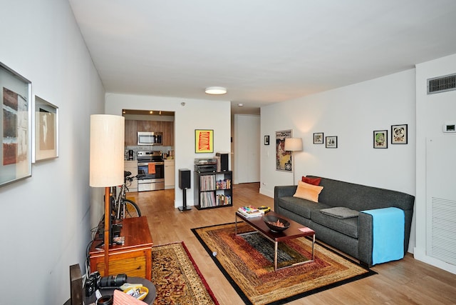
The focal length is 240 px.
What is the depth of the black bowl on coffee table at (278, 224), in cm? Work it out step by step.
Edge pixels: (263, 217), (289, 226)
Actual span ≈ 37.2 cm
Span in pixels = √((289 - 263)² + (226 - 217)²) = 28 px
Distance = focal length · actual span / span in pixels = 240 · 37.2 / 28 = 318.9 cm
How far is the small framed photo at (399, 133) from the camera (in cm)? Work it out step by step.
Edge pixels: (399, 124), (399, 144)
Actual span ≈ 30.0 cm
Span in pixels = 144 - 124 = 20 px
Distance = focal length · actual span / span in pixels = 240 · 30.0 / 20 = 360.0 cm
